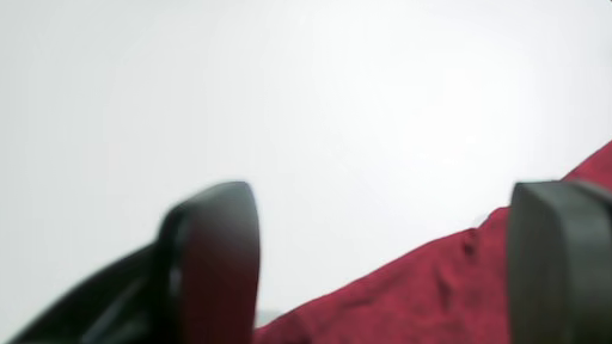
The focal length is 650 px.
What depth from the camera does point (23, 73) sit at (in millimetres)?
260

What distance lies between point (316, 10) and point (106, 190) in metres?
0.130

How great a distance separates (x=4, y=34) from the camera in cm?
26.8

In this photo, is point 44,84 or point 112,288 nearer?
point 112,288

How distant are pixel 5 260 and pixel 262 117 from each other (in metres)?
0.106

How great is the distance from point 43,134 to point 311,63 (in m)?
0.110

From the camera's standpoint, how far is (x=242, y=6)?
302 millimetres

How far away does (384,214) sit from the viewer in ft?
0.841

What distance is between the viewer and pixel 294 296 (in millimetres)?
229

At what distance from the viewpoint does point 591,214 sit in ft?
0.269

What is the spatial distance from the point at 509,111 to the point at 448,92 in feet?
0.101

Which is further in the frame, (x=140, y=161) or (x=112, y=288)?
(x=140, y=161)

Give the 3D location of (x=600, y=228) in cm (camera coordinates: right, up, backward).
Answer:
(3.8, -0.7, -8.0)

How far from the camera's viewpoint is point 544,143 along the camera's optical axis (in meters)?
0.296

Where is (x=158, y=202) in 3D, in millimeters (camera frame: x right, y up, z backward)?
(-51, -12, -241)

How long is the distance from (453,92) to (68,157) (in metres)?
0.163

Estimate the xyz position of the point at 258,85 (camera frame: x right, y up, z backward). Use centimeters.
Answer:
(-1.8, 3.4, -28.0)

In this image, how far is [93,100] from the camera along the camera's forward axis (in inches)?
10.19

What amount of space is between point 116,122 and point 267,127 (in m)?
0.055

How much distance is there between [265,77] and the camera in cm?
28.3
